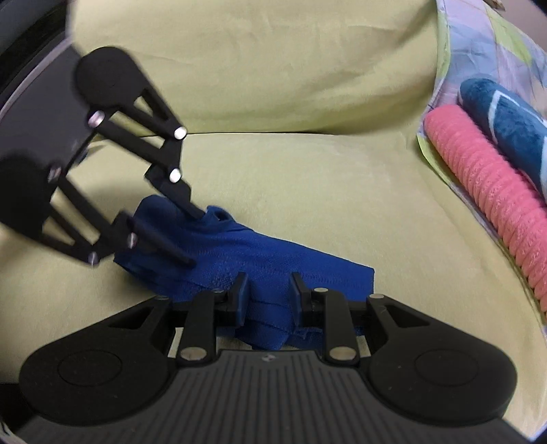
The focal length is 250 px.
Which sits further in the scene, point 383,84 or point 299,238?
point 383,84

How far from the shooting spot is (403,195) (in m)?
0.322

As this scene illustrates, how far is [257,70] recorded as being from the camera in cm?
42.0

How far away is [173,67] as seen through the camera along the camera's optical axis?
41.4 centimetres

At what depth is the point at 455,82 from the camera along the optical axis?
1.169 ft

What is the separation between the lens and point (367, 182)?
0.334 m

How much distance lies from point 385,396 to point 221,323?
0.068 metres

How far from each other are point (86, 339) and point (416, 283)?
0.775 feet

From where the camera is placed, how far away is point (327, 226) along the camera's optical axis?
25.2 centimetres

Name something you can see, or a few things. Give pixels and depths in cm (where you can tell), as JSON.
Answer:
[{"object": "royal-blue woven-fabric shopping bag", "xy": [274, 260], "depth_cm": 15.6}, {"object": "pink ribbed rolled towel", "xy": [485, 191], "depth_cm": 25.7}, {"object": "pastel patterned cloth", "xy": [479, 41]}, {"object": "yellow-green sofa seat cushion", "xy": [325, 191], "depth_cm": 30.6}]

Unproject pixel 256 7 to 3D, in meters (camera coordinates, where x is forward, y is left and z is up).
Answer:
(0.347, 0.027, 0.388)

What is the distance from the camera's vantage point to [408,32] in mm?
342

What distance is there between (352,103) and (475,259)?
36.0 cm

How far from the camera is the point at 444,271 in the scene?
0.211 metres

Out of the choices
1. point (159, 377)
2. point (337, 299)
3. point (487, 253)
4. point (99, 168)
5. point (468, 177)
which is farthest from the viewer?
point (99, 168)

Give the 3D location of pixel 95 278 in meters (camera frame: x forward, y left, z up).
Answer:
(0.200, 0.171, -0.058)

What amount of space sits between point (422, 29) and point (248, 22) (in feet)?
1.127
